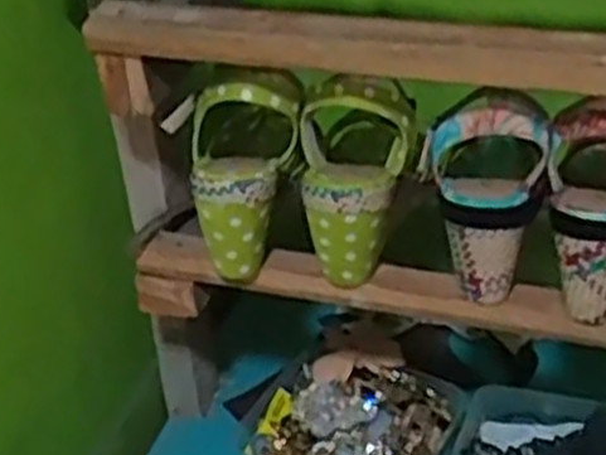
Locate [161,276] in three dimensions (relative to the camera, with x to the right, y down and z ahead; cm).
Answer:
(-11.1, 3.9, 78.8)

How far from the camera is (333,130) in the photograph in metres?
0.841

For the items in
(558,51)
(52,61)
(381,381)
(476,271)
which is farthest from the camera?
(381,381)

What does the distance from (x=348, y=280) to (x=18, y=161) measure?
260 millimetres

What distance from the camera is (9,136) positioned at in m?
0.728

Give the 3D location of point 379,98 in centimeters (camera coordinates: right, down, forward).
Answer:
(5.2, -8.7, 67.6)

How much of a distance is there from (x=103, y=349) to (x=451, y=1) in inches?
18.05

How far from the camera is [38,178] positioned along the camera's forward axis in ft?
2.528

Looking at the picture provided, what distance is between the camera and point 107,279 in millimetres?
900

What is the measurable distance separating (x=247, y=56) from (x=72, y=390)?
1.224 feet

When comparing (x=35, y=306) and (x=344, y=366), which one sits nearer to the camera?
(x=35, y=306)

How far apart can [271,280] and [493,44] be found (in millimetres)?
251

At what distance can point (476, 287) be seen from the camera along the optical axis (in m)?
0.696

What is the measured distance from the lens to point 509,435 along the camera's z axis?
2.869ft

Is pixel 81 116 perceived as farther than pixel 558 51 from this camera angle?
Yes

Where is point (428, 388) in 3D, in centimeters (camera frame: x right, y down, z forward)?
(11.3, 14.5, 90.2)

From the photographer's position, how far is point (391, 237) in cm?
84.3

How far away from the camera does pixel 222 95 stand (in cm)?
70.9

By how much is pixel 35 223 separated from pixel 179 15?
219mm

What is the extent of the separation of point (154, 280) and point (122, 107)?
0.485 ft

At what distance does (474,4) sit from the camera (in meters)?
0.924

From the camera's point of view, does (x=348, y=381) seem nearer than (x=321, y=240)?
No

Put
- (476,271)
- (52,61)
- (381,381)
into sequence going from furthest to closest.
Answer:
1. (381,381)
2. (52,61)
3. (476,271)
